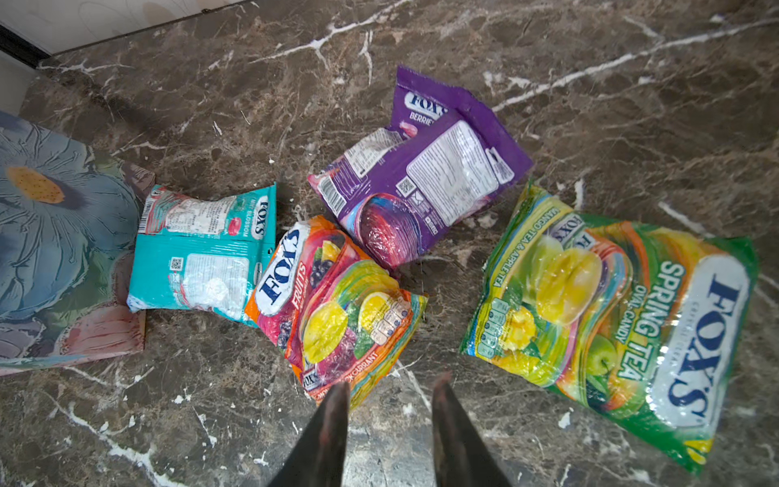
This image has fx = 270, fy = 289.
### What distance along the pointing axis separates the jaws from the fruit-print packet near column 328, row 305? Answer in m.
Estimated 0.100 m.

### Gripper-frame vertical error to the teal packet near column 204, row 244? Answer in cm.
The TCP, moving up or down in the end effector's frame to center on the teal packet near column 204, row 244, needs to go 3.3 cm down.

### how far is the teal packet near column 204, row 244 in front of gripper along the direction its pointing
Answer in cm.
Roughly 17.3 cm.

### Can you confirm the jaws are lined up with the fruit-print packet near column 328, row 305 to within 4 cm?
no

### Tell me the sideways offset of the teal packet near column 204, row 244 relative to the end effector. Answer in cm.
It's 18.2 cm left.

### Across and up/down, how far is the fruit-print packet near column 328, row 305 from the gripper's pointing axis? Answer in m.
Move the gripper 0.046 m left and 0.043 m down.

